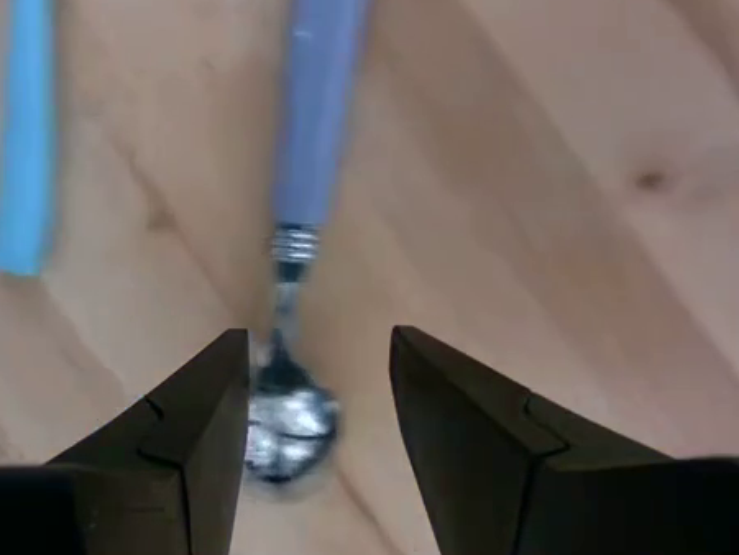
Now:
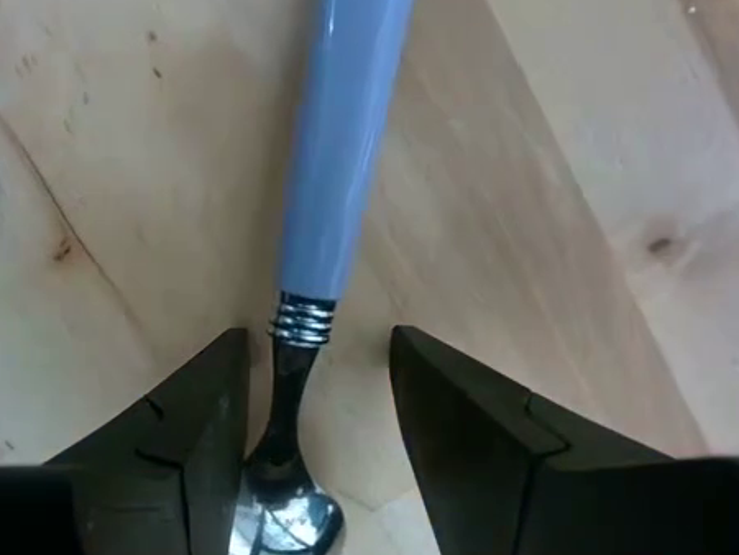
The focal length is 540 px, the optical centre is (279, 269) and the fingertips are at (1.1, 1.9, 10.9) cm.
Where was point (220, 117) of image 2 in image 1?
[254, 113]
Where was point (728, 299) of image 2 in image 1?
[734, 226]
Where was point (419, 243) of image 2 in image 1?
[419, 193]
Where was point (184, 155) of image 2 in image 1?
[230, 144]
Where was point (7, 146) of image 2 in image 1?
[115, 155]
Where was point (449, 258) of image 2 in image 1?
[447, 203]
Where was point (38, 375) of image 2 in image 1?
[142, 314]
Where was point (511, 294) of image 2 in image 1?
[508, 233]
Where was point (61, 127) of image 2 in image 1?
[151, 133]
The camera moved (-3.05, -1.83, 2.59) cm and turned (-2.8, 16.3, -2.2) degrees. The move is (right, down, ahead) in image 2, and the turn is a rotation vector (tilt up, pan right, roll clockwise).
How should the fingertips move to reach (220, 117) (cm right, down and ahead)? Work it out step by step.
Same point in image 1: (254, 113)
Lens distortion: small
Without the rotation = (254, 113) rotated by (2.8, -16.3, 2.2) degrees = (99, 70)
Disparity in x = 99 - 220 = -121 px
Pixels from centre = 99 - 279 = -180 px
Depth = (focal length * move right - pixels from centre * move ahead) / disparity = (540 * (-3.05) - (-180) * 2.59) / (-121) = (-1647 - (-466.2)) / (-121) = -1180.8 / (-121) = 9.8 cm
Right of the camera = (x - centre x) * depth / focal length = (220 - 279) * 9.8 / 540 = -1.1 cm
Down from the camera = (y - centre y) * depth / focal length = (117 - 269) * 9.8 / 540 = -2.8 cm
Offset = (right, down, depth) - fingertips = (-1.1, -2.8, 9.8) - (1.1, 1.9, 10.9) = (-2.2, -4.7, -1.1) cm
If I closed now, would that point be between the fingertips? no
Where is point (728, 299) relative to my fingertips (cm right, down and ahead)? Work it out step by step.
Same point in image 1: (734, 226)
Lens distortion: small
Without the rotation = (734, 226) rotated by (2.8, -16.3, 2.2) degrees = (520, 221)
Disparity in x = 520 - 728 = -208 px
Pixels from centre = 520 - 279 = 241 px
Depth = (focal length * move right - pixels from centre * move ahead) / disparity = (540 * (-3.05) - 241 * 2.59) / (-208) = (-1647 - 624.19) / (-208) = -2271.19 / (-208) = 10.9 cm
Right of the camera = (x - centre x) * depth / focal length = (728 - 279) * 10.9 / 540 = 9.1 cm
Down from the camera = (y - centre y) * depth / focal length = (299 - 269) * 10.9 / 540 = 0.6 cm
Offset = (right, down, depth) - fingertips = (9.1, 0.6, 10.9) - (1.1, 1.9, 10.9) = (8.0, -1.3, 0.0) cm
If I closed now, would that point be between the fingertips? no
